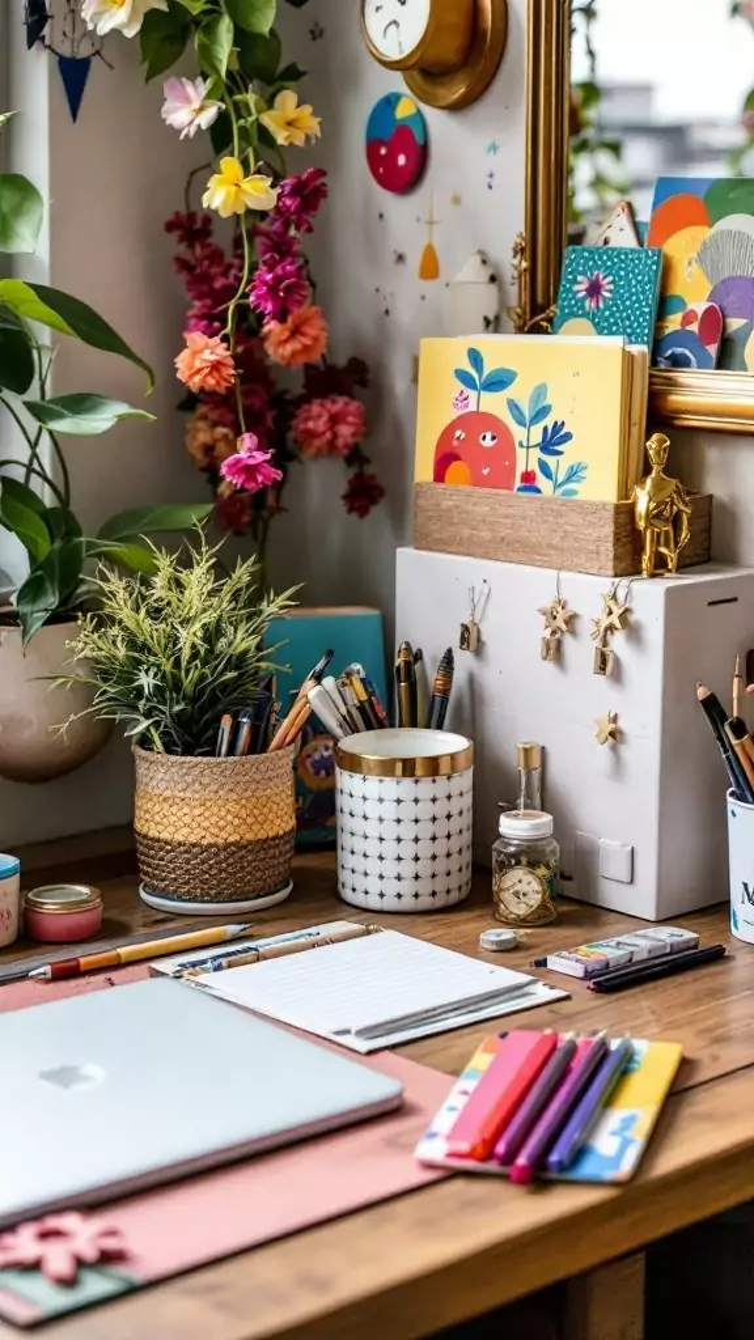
need width of the woven basket planter
(Unit: feet)
0.3
Would a 0.11 ft slot accommodate the white ceramic pencil cup at (x=405, y=819) widthwise? (Y/N)
N
What's the camera depth reading for the woven basket planter? (Unit: feet)
5.4
What's the span of the lined notepad along its longest direction? (Unit: feet)
0.6
